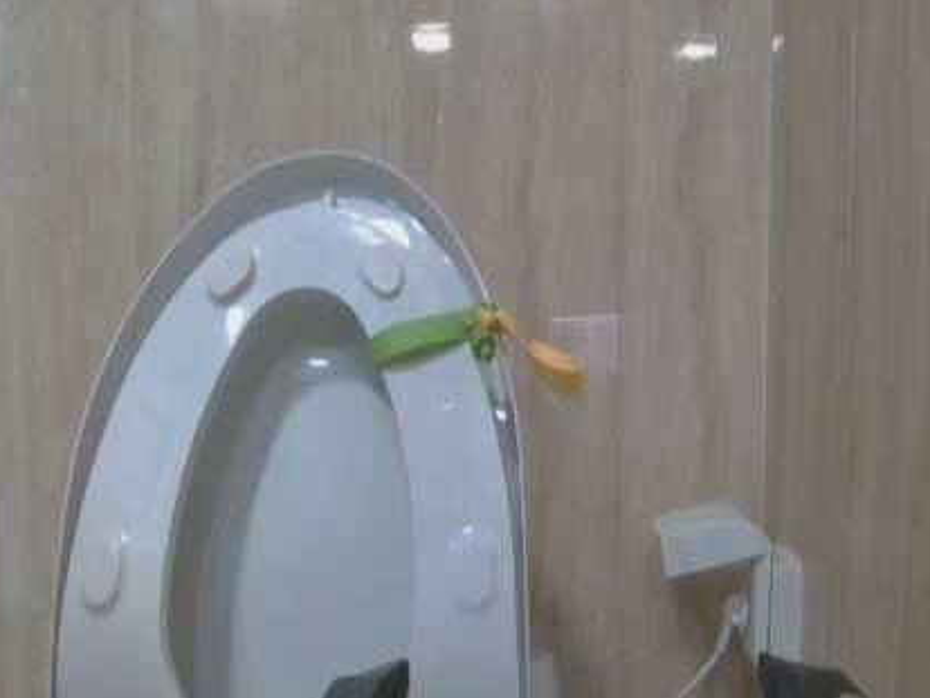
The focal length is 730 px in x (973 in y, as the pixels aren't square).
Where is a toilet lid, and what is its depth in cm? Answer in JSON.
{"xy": [295, 515], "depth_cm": 64.7}
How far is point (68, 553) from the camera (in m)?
0.576
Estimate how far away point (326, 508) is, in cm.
64.7
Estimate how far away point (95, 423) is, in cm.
59.7
